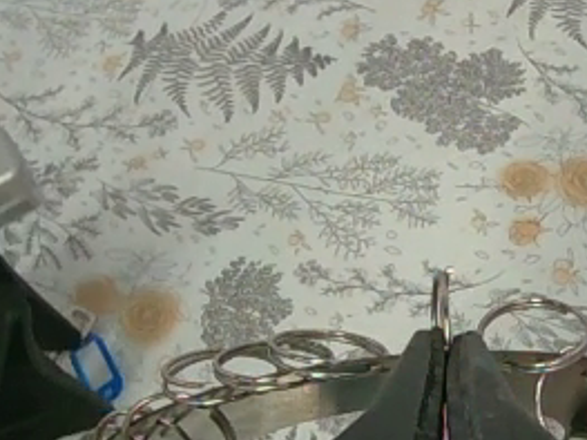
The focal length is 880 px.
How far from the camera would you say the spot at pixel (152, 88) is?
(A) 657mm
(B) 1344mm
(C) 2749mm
(A)
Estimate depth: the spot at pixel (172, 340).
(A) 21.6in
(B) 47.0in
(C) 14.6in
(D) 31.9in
(A)
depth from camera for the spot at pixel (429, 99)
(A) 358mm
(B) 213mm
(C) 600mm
(C)
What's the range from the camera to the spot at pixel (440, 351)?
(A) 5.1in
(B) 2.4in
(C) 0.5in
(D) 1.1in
(A)
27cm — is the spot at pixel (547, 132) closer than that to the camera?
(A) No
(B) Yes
(A)
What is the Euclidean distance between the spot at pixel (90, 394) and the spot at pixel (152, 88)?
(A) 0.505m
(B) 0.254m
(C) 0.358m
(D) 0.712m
(B)
